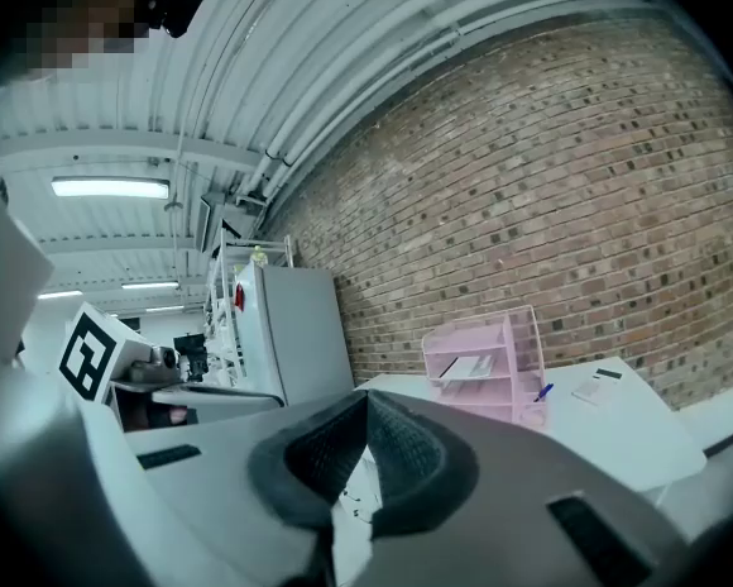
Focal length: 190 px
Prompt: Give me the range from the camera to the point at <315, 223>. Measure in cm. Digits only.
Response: 151.7

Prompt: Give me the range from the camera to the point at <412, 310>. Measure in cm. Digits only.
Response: 98.5

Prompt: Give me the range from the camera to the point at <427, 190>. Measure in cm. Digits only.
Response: 88.9

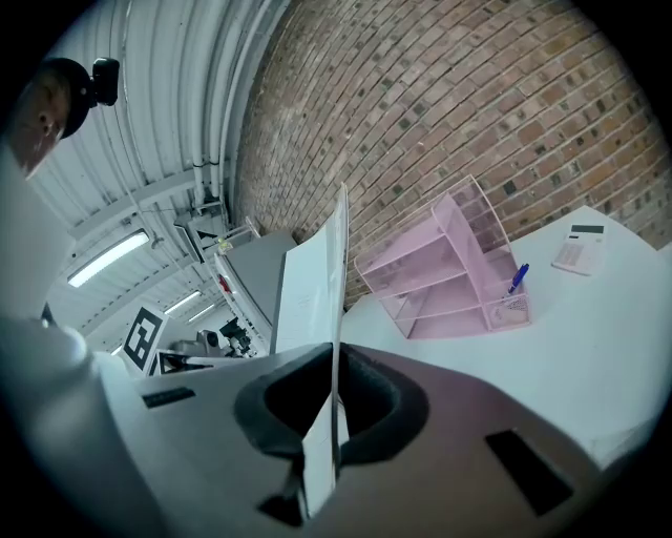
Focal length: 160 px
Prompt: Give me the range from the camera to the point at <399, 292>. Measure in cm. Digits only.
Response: 35.0

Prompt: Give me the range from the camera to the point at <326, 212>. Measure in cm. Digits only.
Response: 92.3

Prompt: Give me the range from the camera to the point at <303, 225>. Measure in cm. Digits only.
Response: 112.0

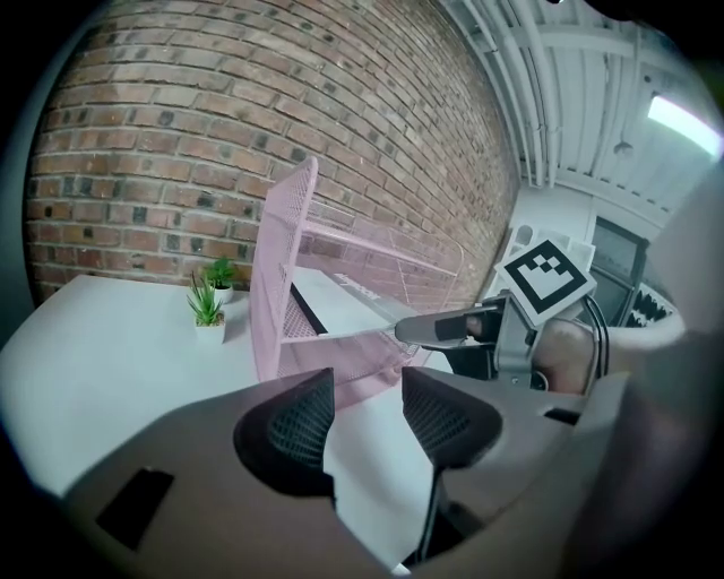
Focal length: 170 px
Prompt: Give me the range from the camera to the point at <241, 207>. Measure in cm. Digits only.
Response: 35.0

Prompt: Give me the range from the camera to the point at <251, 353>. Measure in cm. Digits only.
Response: 25.7

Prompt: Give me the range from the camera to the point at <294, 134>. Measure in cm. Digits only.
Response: 33.6

